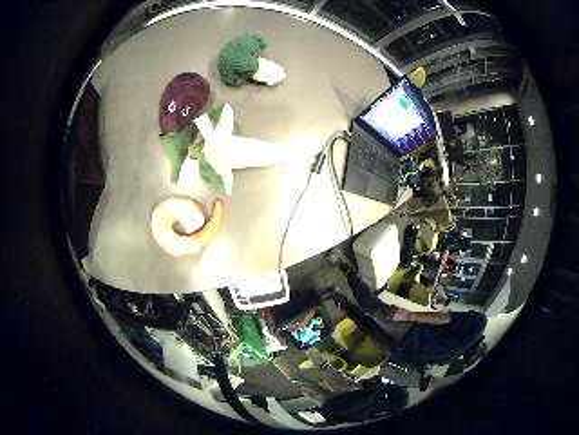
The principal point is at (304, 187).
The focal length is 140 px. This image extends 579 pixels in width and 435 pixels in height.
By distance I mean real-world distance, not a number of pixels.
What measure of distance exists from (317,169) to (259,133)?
0.554ft

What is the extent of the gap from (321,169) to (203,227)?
30.3 centimetres

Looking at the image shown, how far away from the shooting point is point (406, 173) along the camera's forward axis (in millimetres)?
610

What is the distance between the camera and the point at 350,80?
476 mm

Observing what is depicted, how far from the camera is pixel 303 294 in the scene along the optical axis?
3.252 ft

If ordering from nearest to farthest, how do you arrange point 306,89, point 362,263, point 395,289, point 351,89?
1. point 306,89
2. point 351,89
3. point 362,263
4. point 395,289

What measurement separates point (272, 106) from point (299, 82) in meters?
0.134

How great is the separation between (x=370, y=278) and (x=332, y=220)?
49.78 inches

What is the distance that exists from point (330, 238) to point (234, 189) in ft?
0.957

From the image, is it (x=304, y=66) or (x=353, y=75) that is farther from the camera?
(x=353, y=75)

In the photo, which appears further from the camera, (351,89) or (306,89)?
(351,89)

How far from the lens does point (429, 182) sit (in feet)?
3.258

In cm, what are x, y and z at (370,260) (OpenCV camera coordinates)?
(56.0, 70.3, 104.1)

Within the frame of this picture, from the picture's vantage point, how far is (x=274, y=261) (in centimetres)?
29.4

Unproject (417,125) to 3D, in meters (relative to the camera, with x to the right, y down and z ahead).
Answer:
(0.434, -0.220, 0.417)

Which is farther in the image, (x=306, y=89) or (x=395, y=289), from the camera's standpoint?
(x=395, y=289)

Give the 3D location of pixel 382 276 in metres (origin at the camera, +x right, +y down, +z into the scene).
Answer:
(0.758, 0.955, 1.073)

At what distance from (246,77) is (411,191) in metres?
0.962

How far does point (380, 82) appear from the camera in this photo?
0.628m

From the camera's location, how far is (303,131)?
1.159ft

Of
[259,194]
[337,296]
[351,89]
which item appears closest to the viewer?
[259,194]

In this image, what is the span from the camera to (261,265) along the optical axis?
27.8 cm

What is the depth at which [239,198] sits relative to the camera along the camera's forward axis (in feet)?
0.880
